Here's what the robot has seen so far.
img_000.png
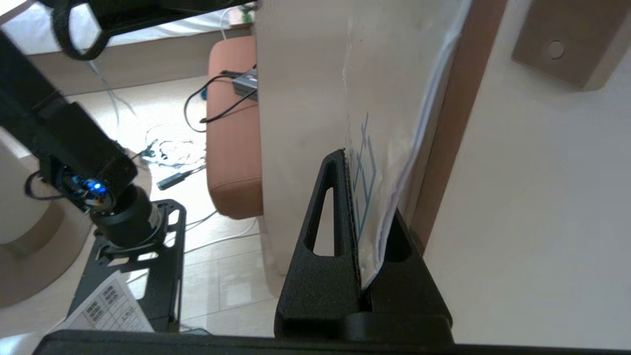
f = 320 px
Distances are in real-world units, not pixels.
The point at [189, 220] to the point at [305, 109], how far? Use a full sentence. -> The vector from the point at [189, 220] to the point at [305, 109] has a length of 84.6 centimeters.
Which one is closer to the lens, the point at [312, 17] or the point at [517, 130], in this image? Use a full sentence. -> Measured from the camera, the closer of the point at [312, 17] and the point at [517, 130] is the point at [517, 130].
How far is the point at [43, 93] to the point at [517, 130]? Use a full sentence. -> The direct distance between the point at [43, 93] and the point at [517, 130] works out to 49.5 centimeters.
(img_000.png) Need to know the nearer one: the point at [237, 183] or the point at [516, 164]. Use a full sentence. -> Looking at the point at [237, 183] and the point at [516, 164], the camera sits closer to the point at [516, 164].
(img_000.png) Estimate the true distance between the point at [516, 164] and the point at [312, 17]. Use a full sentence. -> The point at [312, 17] lies at a distance from the point at [516, 164] of about 42.8 centimeters.
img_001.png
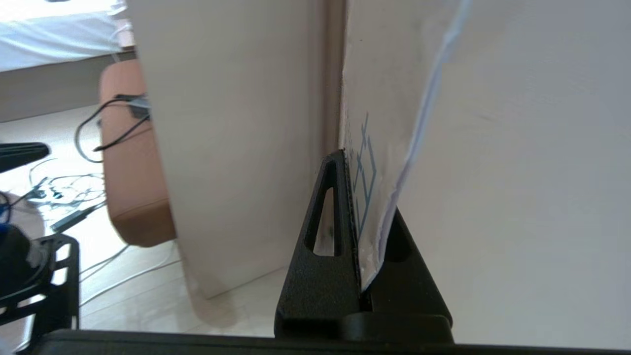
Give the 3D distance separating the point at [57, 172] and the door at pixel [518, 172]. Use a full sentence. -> The segment joining the point at [57, 172] and the door at pixel [518, 172] has a length of 178.8 centimeters.
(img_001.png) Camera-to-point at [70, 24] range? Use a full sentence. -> Looking through the camera, the point at [70, 24] is about 148.4 centimeters away.
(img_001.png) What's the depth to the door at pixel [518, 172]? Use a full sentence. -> The distance from the camera to the door at pixel [518, 172] is 22.6 centimeters.
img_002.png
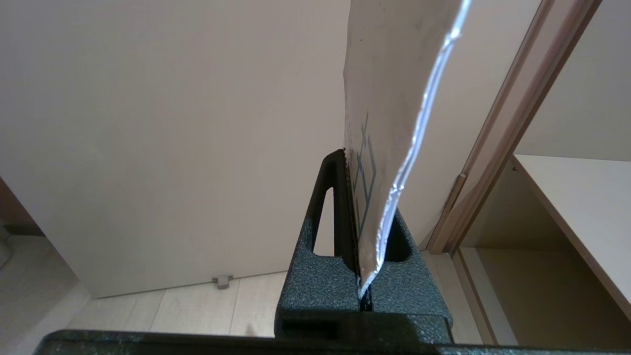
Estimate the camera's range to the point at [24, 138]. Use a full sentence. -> The scene depth at the point at [24, 138] is 47.8 centimeters.
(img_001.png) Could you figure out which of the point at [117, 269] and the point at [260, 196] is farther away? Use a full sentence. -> Of the point at [117, 269] and the point at [260, 196], the more remote from the camera is the point at [117, 269].
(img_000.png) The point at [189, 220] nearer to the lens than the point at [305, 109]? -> no
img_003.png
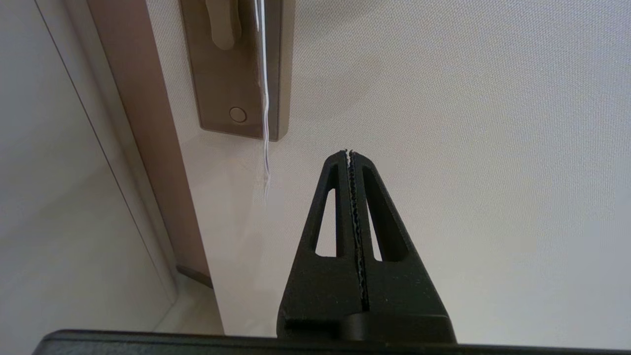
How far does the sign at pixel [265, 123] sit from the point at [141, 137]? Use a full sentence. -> The real-world distance between the point at [141, 137] and the sign at pixel [265, 123] is approximately 53.3 centimeters.
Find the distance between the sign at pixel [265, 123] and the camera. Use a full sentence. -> The camera is separated from the sign at pixel [265, 123] by 26.7 centimeters.
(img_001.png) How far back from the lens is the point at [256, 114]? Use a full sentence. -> In camera coordinates, the point at [256, 114] has a depth of 72.3 centimeters.
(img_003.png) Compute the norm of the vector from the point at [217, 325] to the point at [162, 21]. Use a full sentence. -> The vector from the point at [217, 325] to the point at [162, 21] has a length of 90.3 centimeters.
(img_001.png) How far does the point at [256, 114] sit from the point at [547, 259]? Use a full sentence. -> The Euclidean distance from the point at [547, 259] to the point at [256, 114] measures 61.4 centimeters.
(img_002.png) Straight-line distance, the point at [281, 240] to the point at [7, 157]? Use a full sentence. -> As the crow flies, the point at [281, 240] to the point at [7, 157] is 52.3 centimeters.
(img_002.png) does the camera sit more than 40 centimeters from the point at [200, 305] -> yes
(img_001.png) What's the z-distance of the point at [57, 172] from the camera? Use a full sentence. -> The camera is separated from the point at [57, 172] by 142.3 centimeters.
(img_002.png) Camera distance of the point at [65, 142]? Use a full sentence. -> The point at [65, 142] is at a depth of 49.6 centimeters.
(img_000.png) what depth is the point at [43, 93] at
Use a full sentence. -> From the lens, the point at [43, 93] is about 35.5 centimeters away.
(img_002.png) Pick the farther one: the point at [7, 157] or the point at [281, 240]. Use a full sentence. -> Of the point at [7, 157] and the point at [281, 240], the one sitting further away is the point at [281, 240].
